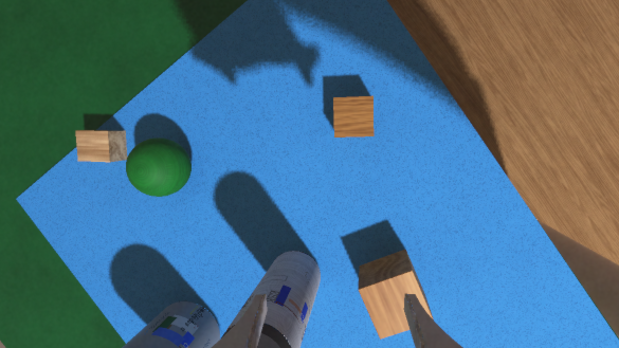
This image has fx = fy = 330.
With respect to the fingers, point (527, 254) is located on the right.
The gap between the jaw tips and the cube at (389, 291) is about 152 millimetres.
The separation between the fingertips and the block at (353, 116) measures 173 millimetres.
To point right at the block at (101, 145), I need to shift 231 millimetres to the left and 32 millimetres up.
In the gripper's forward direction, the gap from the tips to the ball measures 153 millimetres.
